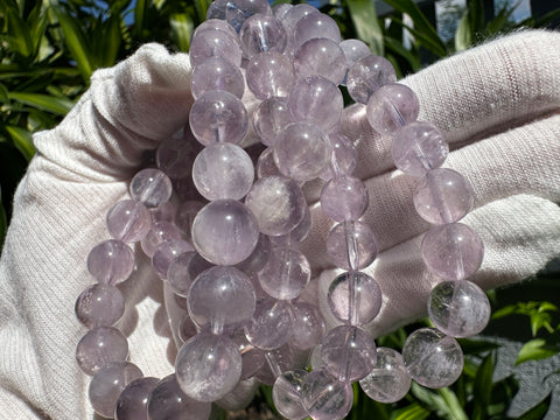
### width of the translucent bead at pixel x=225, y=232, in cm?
1.4 cm wide.

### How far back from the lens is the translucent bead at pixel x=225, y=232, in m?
Approximately 0.151 m.

